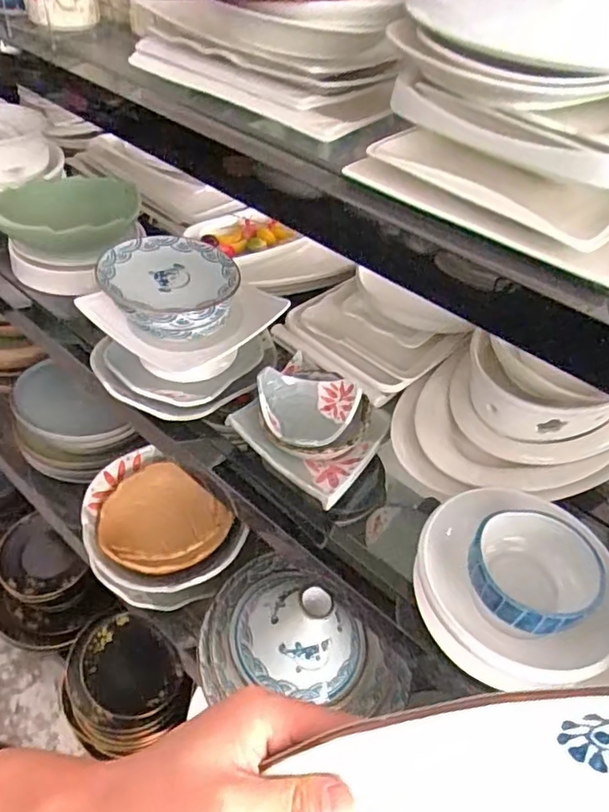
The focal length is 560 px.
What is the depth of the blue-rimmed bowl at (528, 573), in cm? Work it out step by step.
Endpoints: (468, 573), (605, 573)
Actual span: about 13.3 cm
Span in the image = 605 - 468 = 137 px
Depth = focal length * actual span / span in the image = 560 * 13.3 / 137 = 54.4 cm
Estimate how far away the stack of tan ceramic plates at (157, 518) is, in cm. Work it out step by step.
Endpoints: (119, 482), (205, 560)
Actual span: about 18.7 cm
Span in the image = sqrt((205 - 119)^2 + (560 - 482)^2) = 116 px
Depth = focal length * actual span / span in the image = 560 * 18.7 / 116 = 90.3 cm
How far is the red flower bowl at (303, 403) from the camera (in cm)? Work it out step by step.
Endpoints: (258, 401), (361, 401)
Actual span: about 12.5 cm
Span in the image = 361 - 258 = 103 px
Depth = focal length * actual span / span in the image = 560 * 12.5 / 103 = 68.0 cm
